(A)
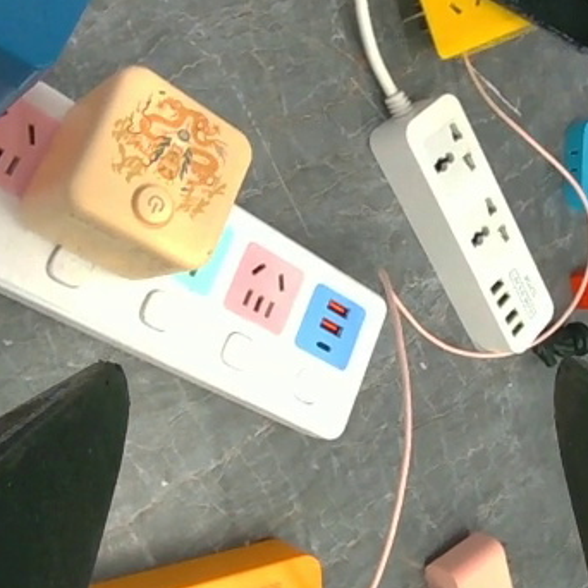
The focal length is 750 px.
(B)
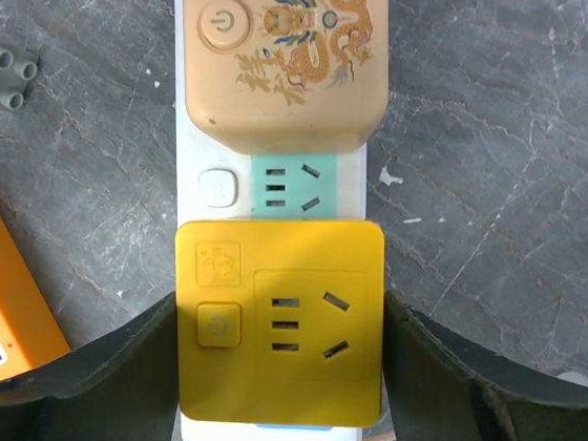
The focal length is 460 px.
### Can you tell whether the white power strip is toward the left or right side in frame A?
Right.

